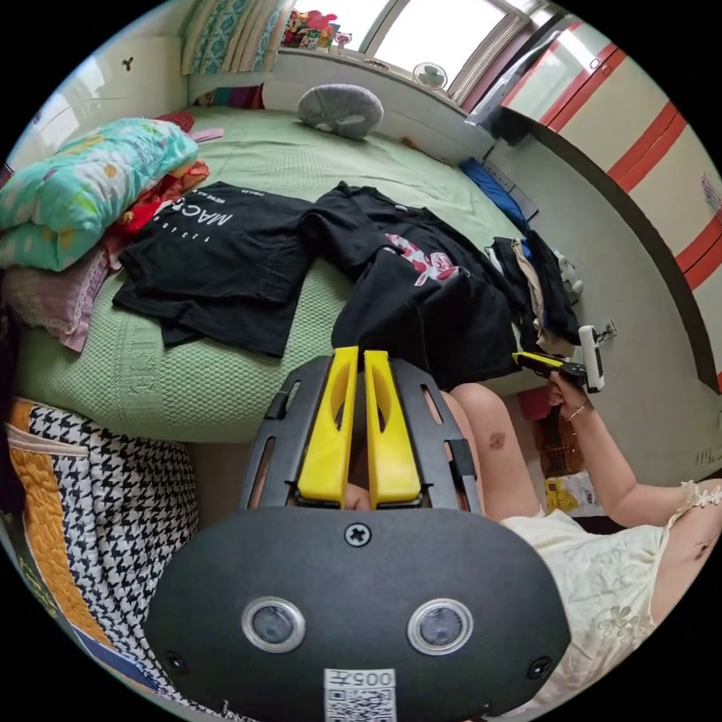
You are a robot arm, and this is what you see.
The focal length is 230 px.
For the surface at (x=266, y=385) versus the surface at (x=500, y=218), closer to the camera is the surface at (x=266, y=385).
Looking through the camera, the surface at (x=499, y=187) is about 117.9 centimeters away.
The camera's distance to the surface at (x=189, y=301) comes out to 28.2 centimeters.
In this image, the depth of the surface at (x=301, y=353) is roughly 33.3 centimeters.
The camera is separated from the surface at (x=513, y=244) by 59.0 centimeters.
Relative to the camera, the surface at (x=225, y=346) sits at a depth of 29.5 centimeters.
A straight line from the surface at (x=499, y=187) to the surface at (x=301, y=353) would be 187.1 centimeters long.
